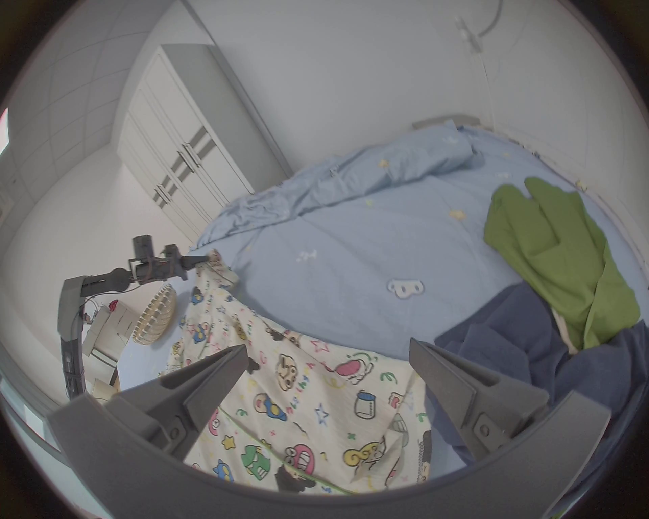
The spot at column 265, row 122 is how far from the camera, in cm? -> Approximately 124.5 cm.
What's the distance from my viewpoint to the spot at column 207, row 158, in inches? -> 42.4 in or so.
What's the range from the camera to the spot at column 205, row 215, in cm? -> Roughly 158.3 cm.
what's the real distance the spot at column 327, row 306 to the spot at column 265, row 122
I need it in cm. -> Best guess: 168.7 cm.
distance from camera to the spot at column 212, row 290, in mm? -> The camera is 362 mm from the spot at column 212, row 290.
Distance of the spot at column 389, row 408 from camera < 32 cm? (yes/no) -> yes
